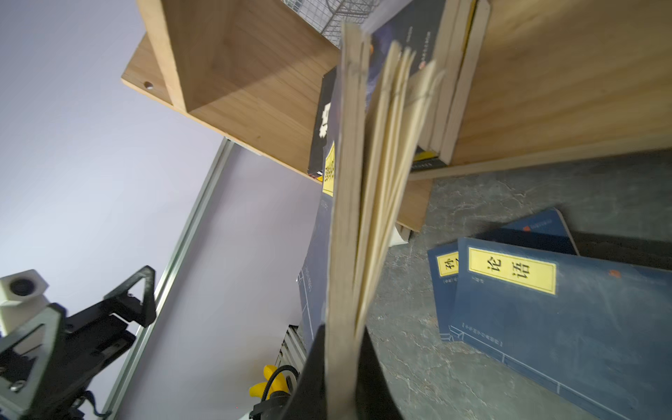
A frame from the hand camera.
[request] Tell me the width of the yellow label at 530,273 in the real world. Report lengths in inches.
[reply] approx. 1.2 inches
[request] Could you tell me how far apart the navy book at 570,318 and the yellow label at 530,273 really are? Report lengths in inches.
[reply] approx. 1.9 inches
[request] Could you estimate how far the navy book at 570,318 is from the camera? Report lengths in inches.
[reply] approx. 9.1 inches
